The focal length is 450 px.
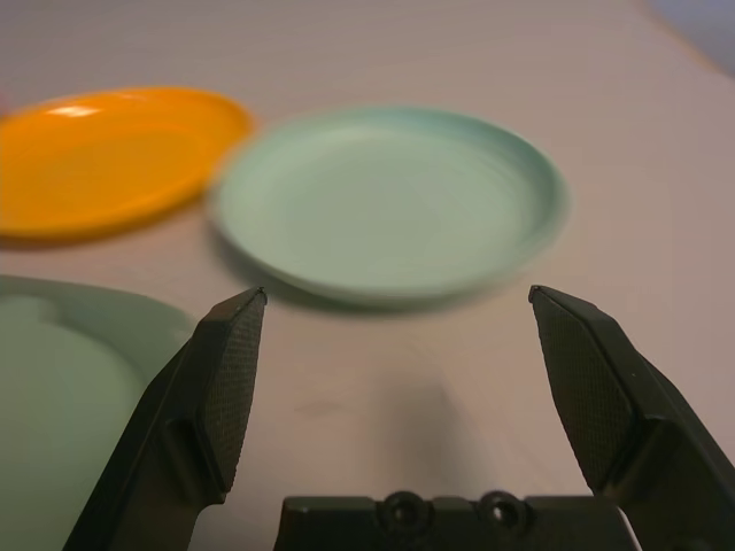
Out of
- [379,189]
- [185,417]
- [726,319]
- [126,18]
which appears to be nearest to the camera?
[185,417]

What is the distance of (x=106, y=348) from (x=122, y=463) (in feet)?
0.47

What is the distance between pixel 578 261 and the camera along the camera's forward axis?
0.23 meters

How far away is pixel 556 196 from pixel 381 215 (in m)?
0.09

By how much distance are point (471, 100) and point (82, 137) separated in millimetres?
294

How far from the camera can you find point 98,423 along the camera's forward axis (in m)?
0.17

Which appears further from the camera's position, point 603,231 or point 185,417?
point 603,231

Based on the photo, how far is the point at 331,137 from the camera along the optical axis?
30.8 cm

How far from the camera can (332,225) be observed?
0.24 meters

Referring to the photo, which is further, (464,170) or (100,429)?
(464,170)

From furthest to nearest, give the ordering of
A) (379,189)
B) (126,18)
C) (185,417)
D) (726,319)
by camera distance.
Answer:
(126,18) > (379,189) > (726,319) > (185,417)

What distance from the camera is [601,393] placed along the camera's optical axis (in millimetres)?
88

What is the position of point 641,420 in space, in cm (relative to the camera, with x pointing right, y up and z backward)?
(4.7, -2.4, -7.5)

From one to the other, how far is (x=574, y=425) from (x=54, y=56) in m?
0.57

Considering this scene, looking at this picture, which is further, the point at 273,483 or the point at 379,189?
the point at 379,189

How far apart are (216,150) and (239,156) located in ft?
0.14

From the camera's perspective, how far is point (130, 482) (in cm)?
6.6

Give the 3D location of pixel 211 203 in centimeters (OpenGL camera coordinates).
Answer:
(-9.1, 4.4, -27.6)

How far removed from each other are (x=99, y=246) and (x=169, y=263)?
0.04 meters

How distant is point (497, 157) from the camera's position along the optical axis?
0.903 feet

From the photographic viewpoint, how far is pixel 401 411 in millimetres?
174

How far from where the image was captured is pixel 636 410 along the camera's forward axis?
7.6cm

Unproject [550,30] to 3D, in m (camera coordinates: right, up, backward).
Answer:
(0.203, 0.262, -0.480)
